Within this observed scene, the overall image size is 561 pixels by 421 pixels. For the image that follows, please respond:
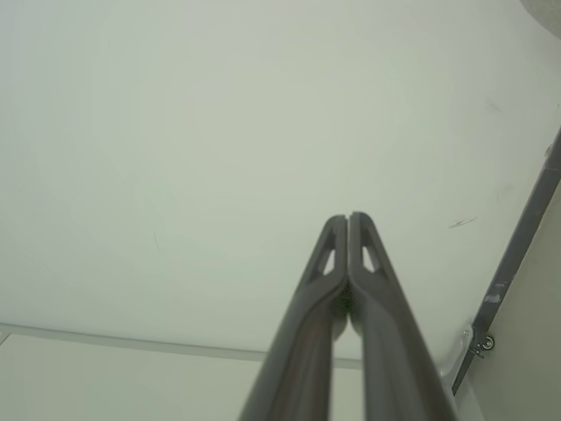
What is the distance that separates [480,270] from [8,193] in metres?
1.092

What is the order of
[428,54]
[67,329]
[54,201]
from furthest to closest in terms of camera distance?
1. [67,329]
2. [54,201]
3. [428,54]

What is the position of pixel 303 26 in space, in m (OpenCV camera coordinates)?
(0.042, -0.313, 0.667)

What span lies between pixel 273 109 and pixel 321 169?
154 mm

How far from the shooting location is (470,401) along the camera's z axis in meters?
0.956

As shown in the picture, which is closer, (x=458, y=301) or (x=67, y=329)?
(x=458, y=301)

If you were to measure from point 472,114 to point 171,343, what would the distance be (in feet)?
3.148

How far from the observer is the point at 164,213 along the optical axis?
87.1cm

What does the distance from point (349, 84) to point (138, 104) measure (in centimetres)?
39.6

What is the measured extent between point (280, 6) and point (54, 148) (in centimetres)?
52.3

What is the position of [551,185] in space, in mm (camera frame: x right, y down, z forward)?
(584, -57, 747)

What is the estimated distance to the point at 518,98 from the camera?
2.233 feet

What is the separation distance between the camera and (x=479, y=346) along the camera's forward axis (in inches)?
36.25

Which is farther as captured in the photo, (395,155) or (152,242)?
(152,242)

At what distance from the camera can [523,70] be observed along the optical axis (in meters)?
0.657

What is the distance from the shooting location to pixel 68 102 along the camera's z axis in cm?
76.7

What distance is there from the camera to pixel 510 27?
62.7 cm

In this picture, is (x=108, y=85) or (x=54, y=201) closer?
(x=108, y=85)

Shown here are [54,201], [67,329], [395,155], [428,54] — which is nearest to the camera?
[428,54]

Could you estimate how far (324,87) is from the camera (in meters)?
0.714

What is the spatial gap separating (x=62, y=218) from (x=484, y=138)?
925 millimetres

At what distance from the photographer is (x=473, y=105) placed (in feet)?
2.288

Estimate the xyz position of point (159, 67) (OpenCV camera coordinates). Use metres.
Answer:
(-0.212, -0.253, 0.723)
